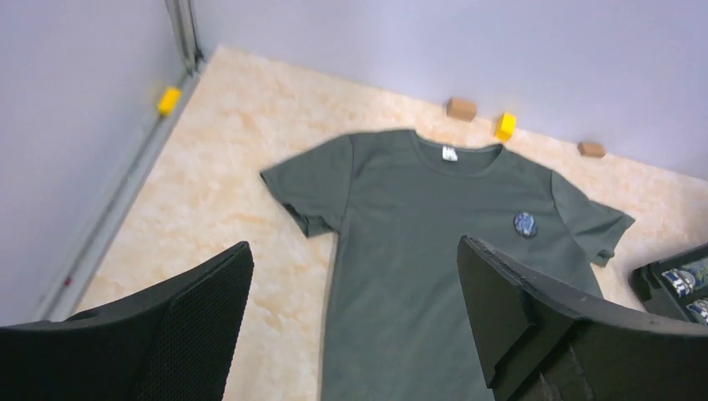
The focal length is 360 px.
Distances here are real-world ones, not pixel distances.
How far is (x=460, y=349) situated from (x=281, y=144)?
0.391 m

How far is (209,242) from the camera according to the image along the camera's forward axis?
18.13 inches

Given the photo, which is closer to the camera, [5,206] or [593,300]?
[593,300]

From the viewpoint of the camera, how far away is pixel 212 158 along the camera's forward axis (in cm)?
52.4

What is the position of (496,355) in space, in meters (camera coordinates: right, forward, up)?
(0.042, 0.109, -0.047)

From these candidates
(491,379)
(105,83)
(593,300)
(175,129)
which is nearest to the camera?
(593,300)

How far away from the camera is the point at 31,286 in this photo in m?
0.402

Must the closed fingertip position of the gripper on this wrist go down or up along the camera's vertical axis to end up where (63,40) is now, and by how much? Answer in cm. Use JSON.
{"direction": "up", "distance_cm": 18.3}

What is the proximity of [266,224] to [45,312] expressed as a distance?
270 mm

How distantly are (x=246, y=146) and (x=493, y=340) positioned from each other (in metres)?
0.502

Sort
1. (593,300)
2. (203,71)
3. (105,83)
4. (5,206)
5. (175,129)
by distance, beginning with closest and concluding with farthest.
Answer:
(593,300)
(5,206)
(105,83)
(175,129)
(203,71)

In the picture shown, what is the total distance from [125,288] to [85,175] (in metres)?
0.160

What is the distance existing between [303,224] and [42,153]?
0.975 feet

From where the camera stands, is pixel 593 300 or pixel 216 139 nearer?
pixel 593 300

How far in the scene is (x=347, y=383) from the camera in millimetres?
413

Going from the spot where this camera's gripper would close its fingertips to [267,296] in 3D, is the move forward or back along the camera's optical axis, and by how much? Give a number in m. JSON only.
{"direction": "forward", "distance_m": 0.294}

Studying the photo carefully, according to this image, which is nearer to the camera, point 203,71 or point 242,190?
point 242,190

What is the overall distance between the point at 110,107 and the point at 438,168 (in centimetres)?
48.7

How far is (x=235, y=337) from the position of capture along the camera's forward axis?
126mm

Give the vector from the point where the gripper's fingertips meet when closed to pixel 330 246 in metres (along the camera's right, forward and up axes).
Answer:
(-0.041, 0.347, -0.044)

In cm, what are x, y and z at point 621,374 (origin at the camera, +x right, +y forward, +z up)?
(4.3, 5.9, -2.9)

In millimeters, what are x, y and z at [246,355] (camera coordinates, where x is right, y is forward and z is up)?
(-128, 406, -175)

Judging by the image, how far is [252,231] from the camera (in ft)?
1.578

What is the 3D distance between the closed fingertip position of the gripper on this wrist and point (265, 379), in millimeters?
324

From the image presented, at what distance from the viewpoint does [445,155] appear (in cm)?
62.8

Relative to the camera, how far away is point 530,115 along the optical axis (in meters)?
0.700

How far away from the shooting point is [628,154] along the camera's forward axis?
2.475 feet
